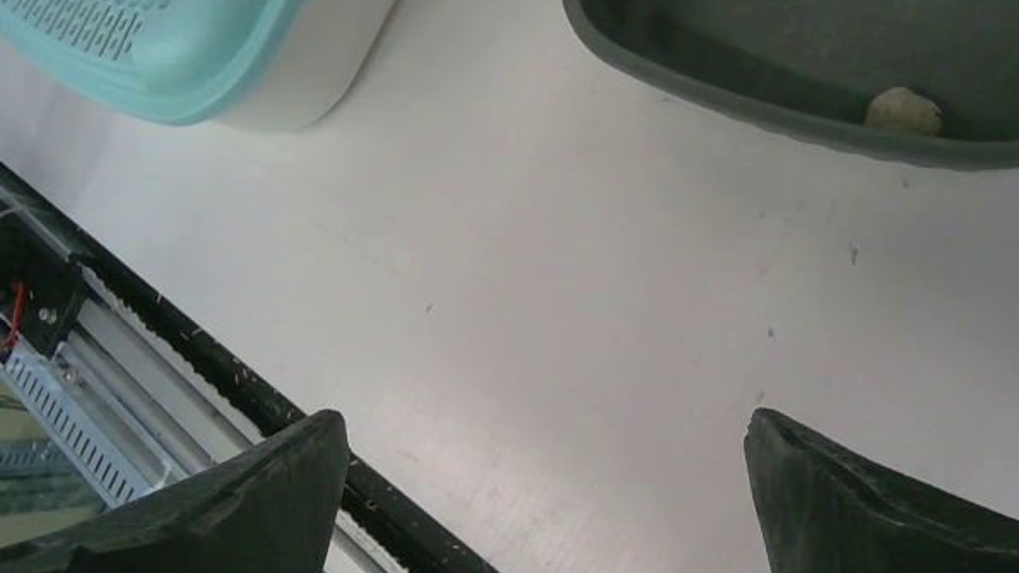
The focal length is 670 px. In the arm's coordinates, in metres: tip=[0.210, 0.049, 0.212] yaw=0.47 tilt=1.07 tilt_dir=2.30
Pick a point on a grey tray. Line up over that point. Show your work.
Grey tray: pixel (780, 31)
Going straight down, the gripper lands at: (718, 424)
Error right in the picture ≈ 0.039 m
Error up in the picture ≈ 0.197 m
Picture right, in the arm's axes = (cos(yaw), sin(yaw)) = (cos(0.47), sin(0.47)) = (0.892, 0.453)
Picture up, in the arm's axes = (-sin(yaw), cos(yaw)) = (-0.453, 0.892)
Move = error right × picture right + error up × picture up = 0.039 × (0.892, 0.453) + 0.197 × (-0.453, 0.892) = (-0.054, 0.193) m
Target = tip + move = (0.210, 0.049) + (-0.054, 0.193) = (0.156, 0.242) m
Length of the move = √((-0.054)² + 0.193²) = 0.200 m
Lined up to begin with (within 0.02 m)? 0.200 ≥ 0.02, so no
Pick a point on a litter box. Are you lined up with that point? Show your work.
Litter box: pixel (257, 40)
Going straight down, the gripper lands at: (718, 424)
Error right in the picture ≈ -0.213 m
Error up in the picture ≈ 0.201 m
Picture right, in the arm's axes = (cos(yaw), sin(yaw)) = (cos(0.47), sin(0.47)) = (0.892, 0.453)
Picture up, in the arm's axes = (-sin(yaw), cos(yaw)) = (-0.453, 0.892)
Move = error right × picture right + error up × picture up = -0.213 × (0.892, 0.453) + 0.201 × (-0.453, 0.892) = (-0.281, 0.083) m
Target = tip + move = (0.210, 0.049) + (-0.281, 0.083) = (-0.071, 0.132) m
Length of the move = √((-0.281)² + 0.083²) = 0.293 m
Lined up (within 0.02 m)? 0.293 ≥ 0.02, so no
